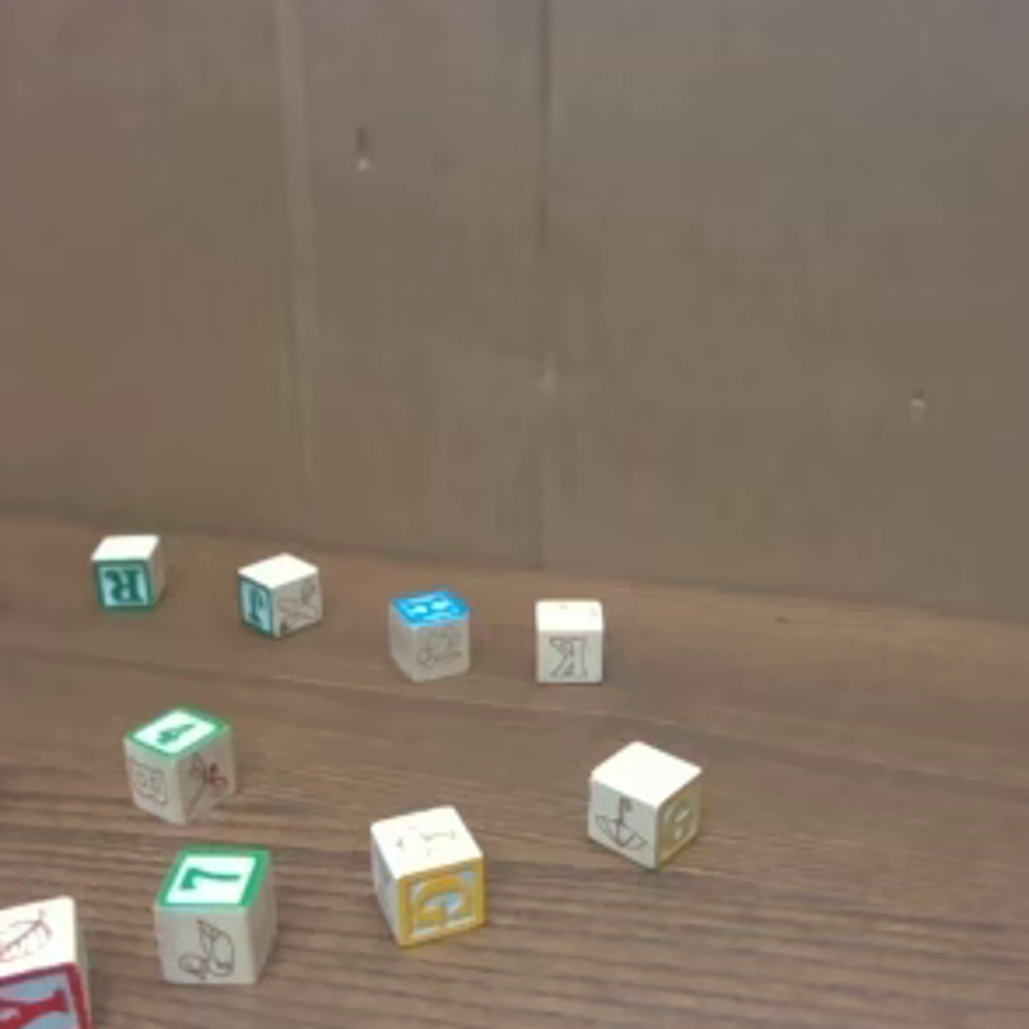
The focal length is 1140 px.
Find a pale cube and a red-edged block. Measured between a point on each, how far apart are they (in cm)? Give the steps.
Pale cube: at (215, 897), depth ≈ 34.4 cm
Red-edged block: at (29, 1002), depth ≈ 32.1 cm
Difference across the image ≈ 5.2 cm
Depth difference = 34.4 - 32.1 = 2.3 cm
Distance = √(difference across the image² + depth difference²) = √(5.2² + 2.3²) = 5.7 cm
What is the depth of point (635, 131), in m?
0.54
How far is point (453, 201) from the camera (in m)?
0.58
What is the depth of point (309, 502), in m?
0.68
